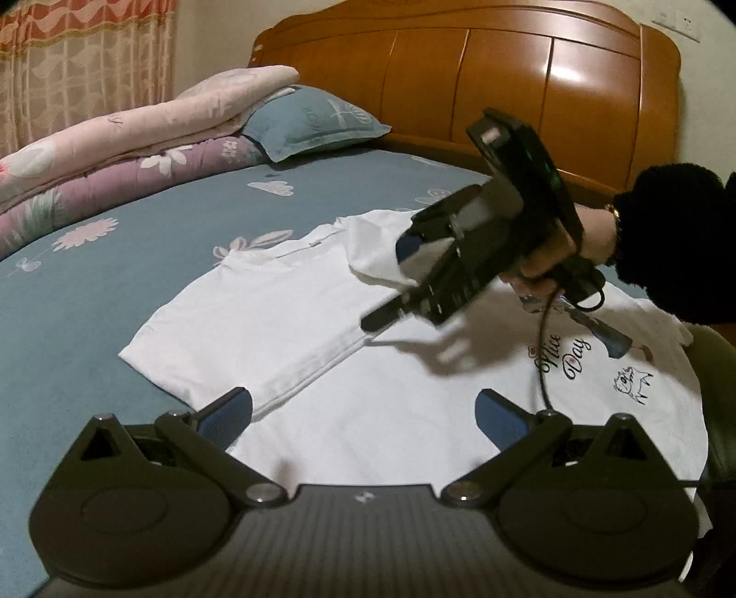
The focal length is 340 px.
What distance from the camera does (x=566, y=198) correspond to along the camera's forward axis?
0.182 meters

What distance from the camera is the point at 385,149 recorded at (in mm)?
962

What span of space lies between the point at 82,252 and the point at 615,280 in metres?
0.779

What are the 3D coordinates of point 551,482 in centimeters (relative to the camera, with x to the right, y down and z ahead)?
(3.6, 3.4, 5.3)

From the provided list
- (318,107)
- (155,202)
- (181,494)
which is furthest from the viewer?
(318,107)

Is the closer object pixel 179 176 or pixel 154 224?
pixel 154 224

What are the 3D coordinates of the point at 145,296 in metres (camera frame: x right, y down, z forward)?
(-0.226, -0.014, 0.301)

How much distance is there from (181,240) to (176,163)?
37.6cm

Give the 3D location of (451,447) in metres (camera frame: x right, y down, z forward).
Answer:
(0.052, 0.082, 0.188)

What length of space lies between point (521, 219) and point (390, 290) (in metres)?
0.151

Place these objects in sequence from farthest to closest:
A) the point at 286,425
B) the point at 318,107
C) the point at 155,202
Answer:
the point at 318,107
the point at 155,202
the point at 286,425

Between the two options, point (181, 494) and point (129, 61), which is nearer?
point (181, 494)

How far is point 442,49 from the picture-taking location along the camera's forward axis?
751mm

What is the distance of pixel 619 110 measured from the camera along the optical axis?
52.8 cm

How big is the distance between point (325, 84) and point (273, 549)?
50.53 inches

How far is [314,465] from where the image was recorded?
0.174 metres

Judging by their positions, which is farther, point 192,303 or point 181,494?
point 192,303

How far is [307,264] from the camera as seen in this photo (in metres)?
0.355

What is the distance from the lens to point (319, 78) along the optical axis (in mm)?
1022

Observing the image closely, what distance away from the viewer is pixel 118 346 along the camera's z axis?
239mm

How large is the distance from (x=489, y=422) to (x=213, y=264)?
337mm

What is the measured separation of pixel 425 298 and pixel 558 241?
10.8cm

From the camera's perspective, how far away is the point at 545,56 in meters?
0.595
